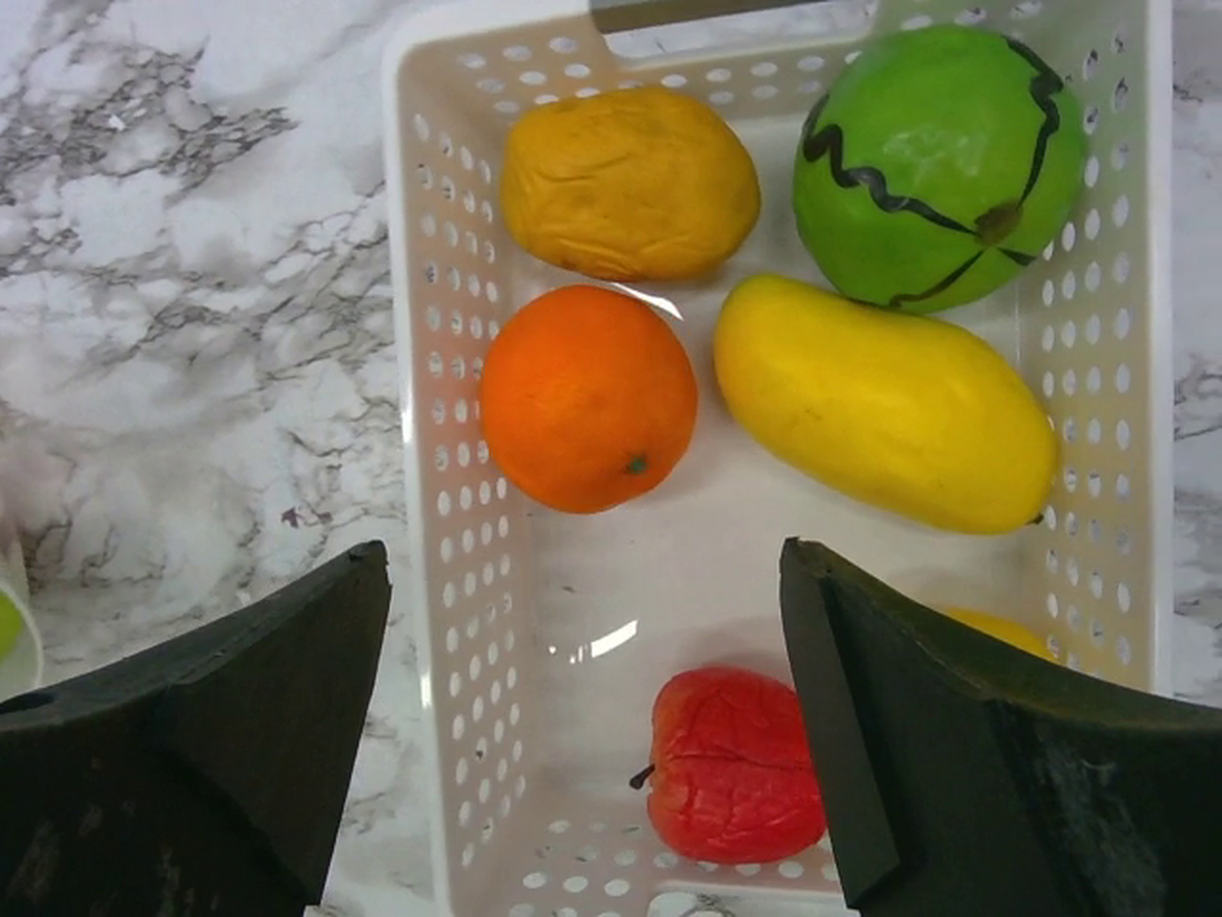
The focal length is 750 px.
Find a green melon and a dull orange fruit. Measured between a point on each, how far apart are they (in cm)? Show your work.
Green melon: at (936, 161), depth ≈ 19.2 cm
Dull orange fruit: at (629, 182), depth ≈ 23.0 cm
Difference in the image plane ≈ 7.9 cm
Depth difference = 23.0 − 19.2 = 3.8 cm
Total distance = √(difference in the image plane² + depth difference²) = √(7.9² + 3.8²) = 8.8 cm
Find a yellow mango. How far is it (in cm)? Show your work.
Location: (883, 402)
Edges: (714, 350), (1058, 465)
Apparent span = √((1058 − 714)² + (465 − 350)²) = 363 px
Actual span ≈ 11.4 cm
Depth = focal length × actual span / apparent span = 750 × 11.4 / 363 = 23.6 cm
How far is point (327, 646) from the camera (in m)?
0.116
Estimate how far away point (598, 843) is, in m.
0.280
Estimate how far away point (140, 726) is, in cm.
7.1
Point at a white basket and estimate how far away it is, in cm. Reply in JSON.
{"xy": [436, 575], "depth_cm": 23.4}
